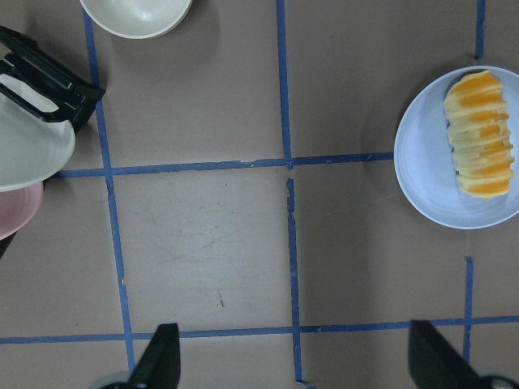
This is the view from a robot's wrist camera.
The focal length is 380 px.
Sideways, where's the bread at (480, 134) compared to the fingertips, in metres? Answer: I'd say 0.241 m to the right.
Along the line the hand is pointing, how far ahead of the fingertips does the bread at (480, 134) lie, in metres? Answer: 0.293 m ahead.
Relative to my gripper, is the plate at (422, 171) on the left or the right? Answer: Confirmed: right.
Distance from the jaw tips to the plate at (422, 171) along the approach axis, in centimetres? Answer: Around 33.9 cm to go.
